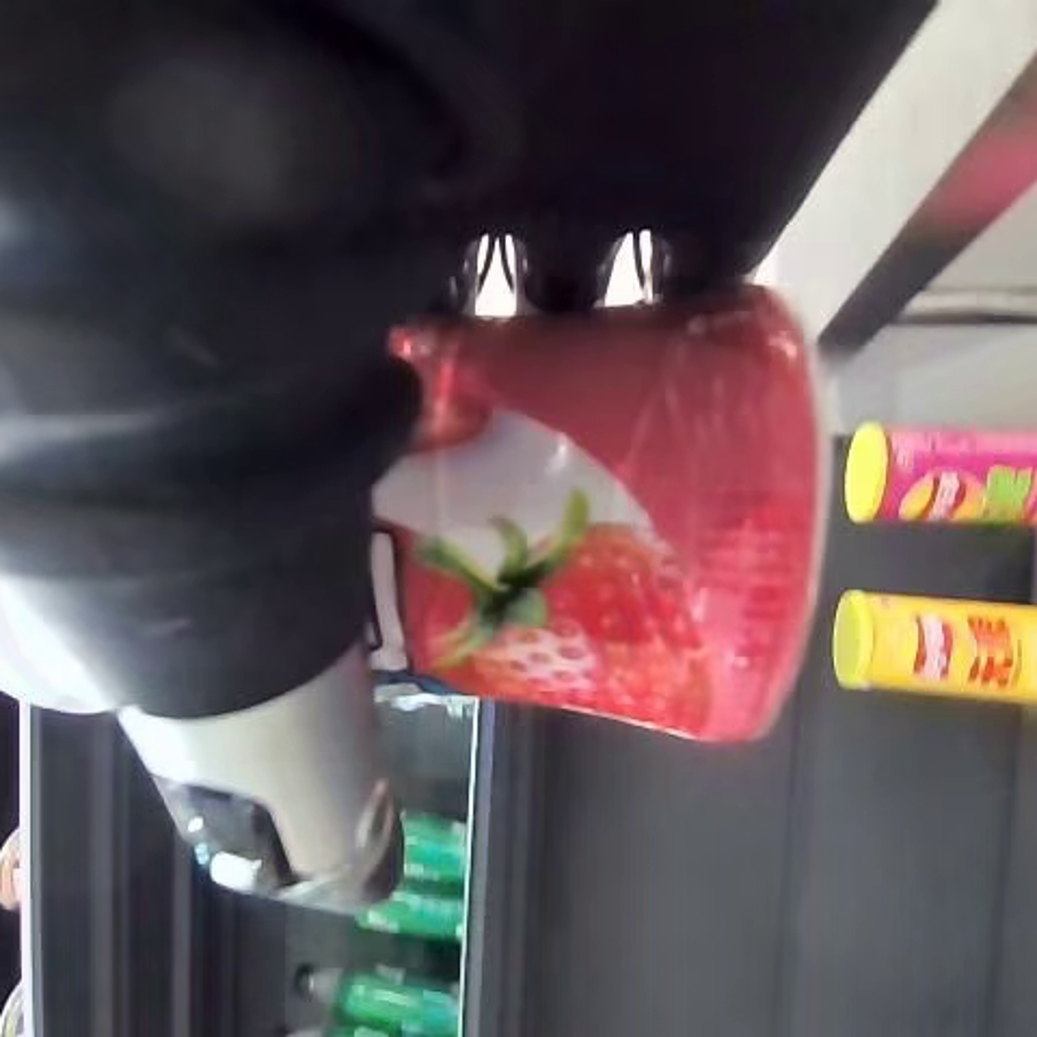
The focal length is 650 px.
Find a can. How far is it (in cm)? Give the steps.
Pixel: (940, 647)
Opposite edges: (988, 698), (997, 604)
Apparent size = sqrt((997 - 988)**2 + (698 - 604)**2) = 94 px
Real size ~ 6.4 cm
Depth = focal length * real size / apparent size = 650 * 6.4 / 94 = 44.3 cm
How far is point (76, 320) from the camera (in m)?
0.049
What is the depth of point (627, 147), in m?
0.064
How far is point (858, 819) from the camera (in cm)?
65.8
